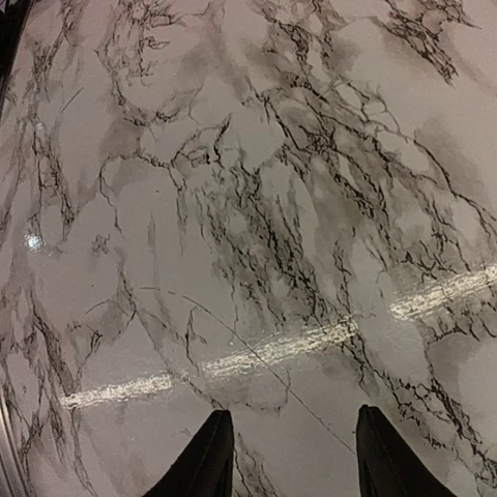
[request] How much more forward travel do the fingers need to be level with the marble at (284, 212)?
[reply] 11.1 cm.
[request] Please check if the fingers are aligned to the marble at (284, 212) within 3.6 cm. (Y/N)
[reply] Y.
